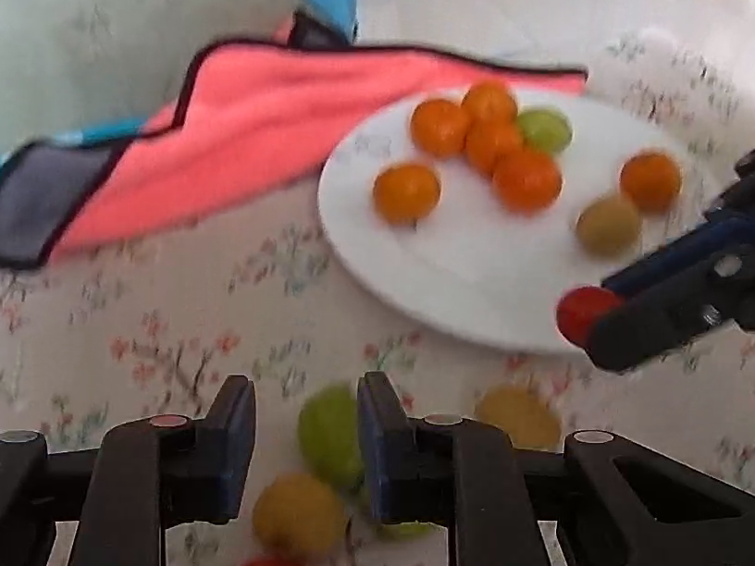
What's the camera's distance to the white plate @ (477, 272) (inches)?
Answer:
11.7 inches.
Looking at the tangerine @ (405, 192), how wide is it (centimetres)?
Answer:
3.1 centimetres.
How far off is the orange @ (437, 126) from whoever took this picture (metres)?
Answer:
0.353 metres.
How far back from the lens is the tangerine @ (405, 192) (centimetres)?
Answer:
31.1 centimetres.
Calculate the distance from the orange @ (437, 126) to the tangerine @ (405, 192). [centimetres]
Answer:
6.0 centimetres.
